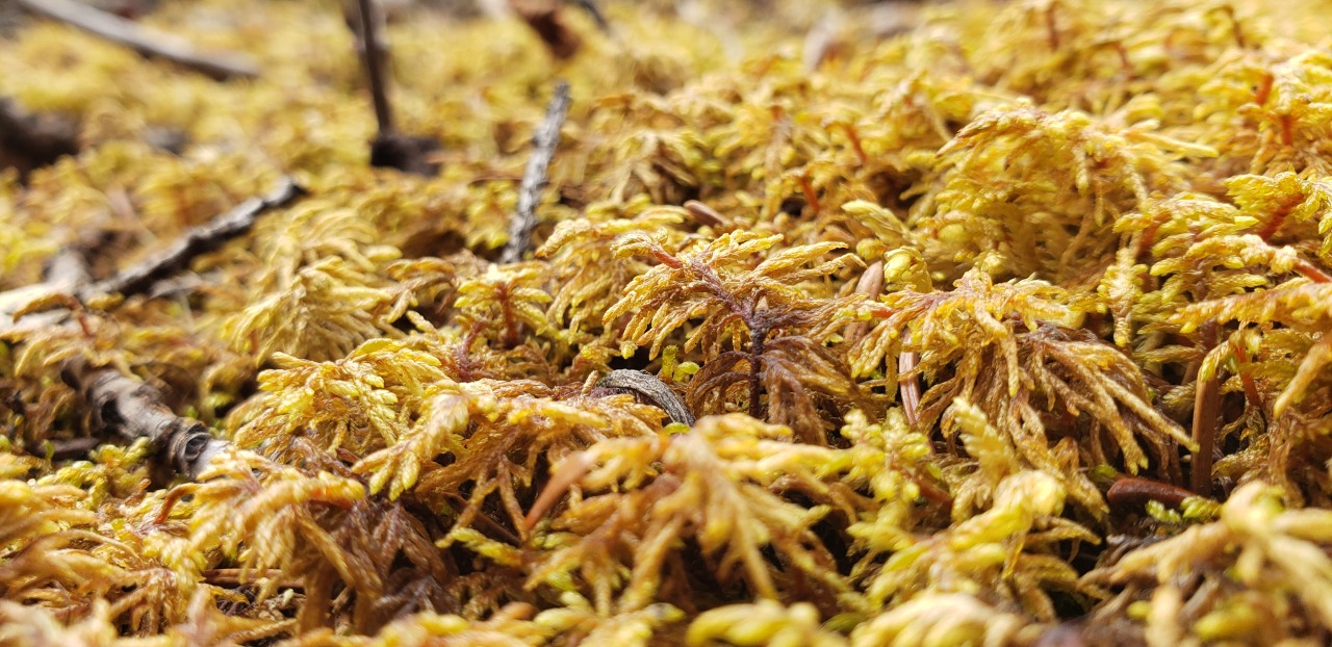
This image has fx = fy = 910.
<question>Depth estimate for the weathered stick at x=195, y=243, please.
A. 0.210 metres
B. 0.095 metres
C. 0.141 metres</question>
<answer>C. 0.141 metres</answer>
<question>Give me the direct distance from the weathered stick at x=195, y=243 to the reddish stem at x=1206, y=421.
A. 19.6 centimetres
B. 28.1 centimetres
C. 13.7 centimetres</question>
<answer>C. 13.7 centimetres</answer>
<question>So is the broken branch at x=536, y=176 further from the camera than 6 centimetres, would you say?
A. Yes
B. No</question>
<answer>A. Yes</answer>
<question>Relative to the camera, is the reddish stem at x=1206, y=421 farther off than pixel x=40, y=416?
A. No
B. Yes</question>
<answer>A. No</answer>
